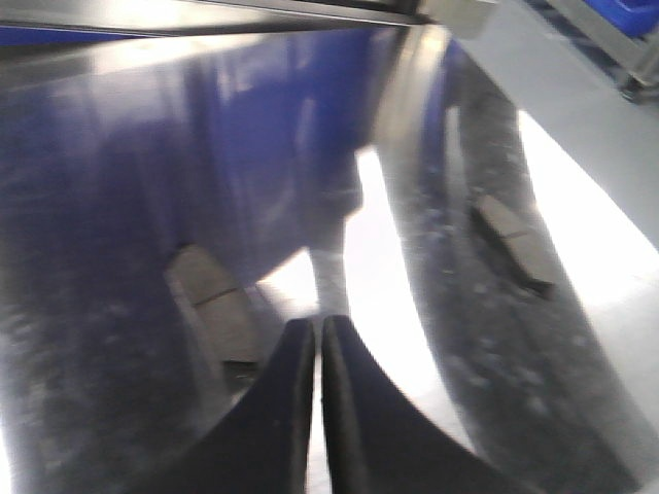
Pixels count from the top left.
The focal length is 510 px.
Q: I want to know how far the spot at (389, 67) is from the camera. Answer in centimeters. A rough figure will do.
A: about 59 cm
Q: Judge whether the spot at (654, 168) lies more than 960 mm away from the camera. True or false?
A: true
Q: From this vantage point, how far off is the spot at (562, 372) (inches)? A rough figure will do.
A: about 13 in
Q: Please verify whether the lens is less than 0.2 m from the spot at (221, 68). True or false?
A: false
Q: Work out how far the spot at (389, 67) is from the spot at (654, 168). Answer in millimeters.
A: about 1752 mm
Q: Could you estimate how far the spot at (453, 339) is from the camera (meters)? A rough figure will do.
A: about 0.34 m
